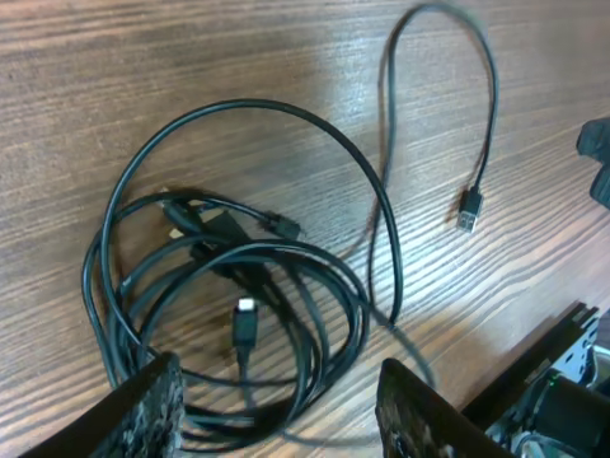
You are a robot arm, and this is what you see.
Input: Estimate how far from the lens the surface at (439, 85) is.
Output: about 10.7in
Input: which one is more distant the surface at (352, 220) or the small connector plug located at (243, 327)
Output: the surface at (352, 220)
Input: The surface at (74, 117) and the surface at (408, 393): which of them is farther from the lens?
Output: the surface at (74, 117)
